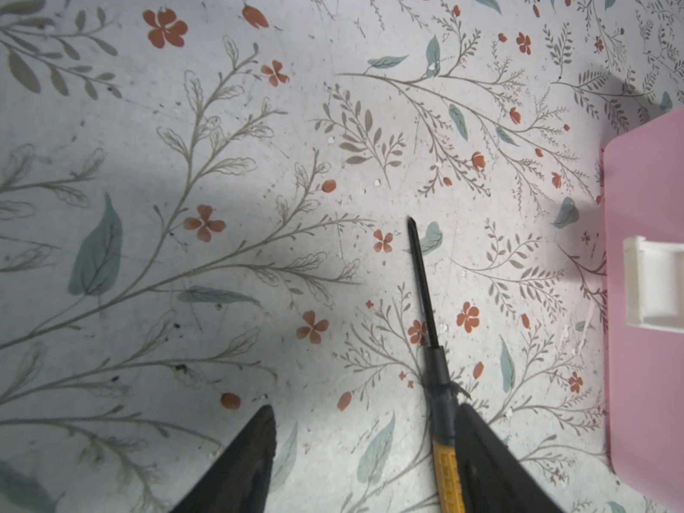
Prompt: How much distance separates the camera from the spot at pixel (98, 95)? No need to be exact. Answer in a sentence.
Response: The spot at pixel (98, 95) lies at roughly 12 cm from the camera.

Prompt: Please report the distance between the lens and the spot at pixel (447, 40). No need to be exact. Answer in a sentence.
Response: From the lens, the spot at pixel (447, 40) is about 18 cm away.

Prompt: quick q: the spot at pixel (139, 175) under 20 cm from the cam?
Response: Yes.

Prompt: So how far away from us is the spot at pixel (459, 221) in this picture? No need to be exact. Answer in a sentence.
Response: The spot at pixel (459, 221) lies at roughly 17 cm from the camera.

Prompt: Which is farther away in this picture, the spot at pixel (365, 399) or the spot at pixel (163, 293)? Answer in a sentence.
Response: Comparing the spot at pixel (365, 399) with the spot at pixel (163, 293), the object at greater depth is the spot at pixel (365, 399).

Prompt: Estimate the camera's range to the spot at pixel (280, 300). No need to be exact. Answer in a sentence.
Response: The z-distance from the camera to the spot at pixel (280, 300) is 13 cm.

